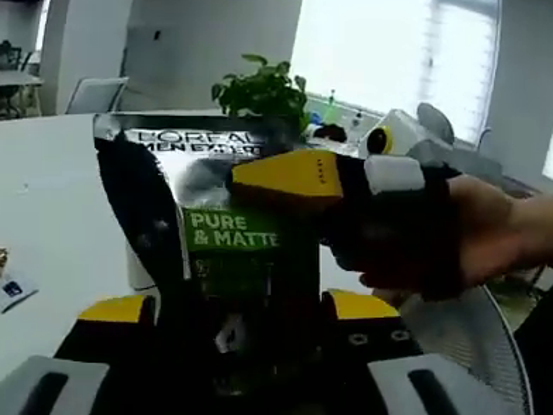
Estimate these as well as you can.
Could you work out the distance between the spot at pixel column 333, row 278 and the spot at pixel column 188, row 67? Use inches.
121.6 in or so.
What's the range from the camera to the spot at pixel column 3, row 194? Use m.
Close to 0.389 m.
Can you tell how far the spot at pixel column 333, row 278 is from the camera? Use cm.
Around 46.6 cm.
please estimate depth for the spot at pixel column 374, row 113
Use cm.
About 230.1 cm.
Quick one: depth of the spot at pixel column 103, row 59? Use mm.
2393 mm from the camera.
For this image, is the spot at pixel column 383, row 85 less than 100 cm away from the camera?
No.
